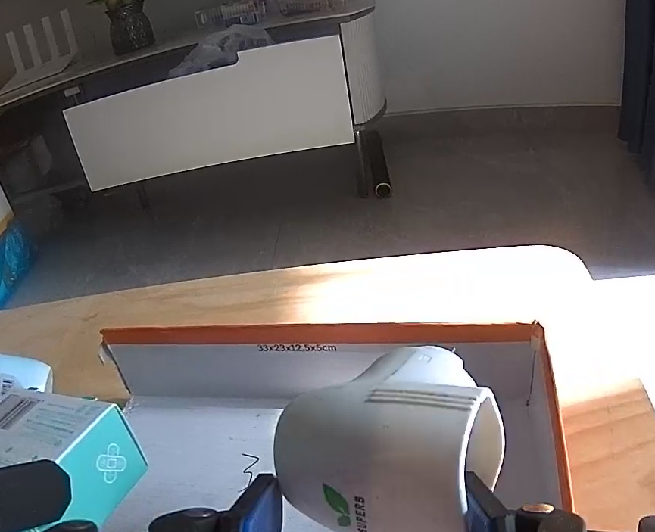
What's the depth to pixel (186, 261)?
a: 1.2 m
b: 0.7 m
a
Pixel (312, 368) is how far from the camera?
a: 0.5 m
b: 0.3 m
b
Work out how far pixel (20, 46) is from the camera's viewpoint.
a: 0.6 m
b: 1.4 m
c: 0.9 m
b
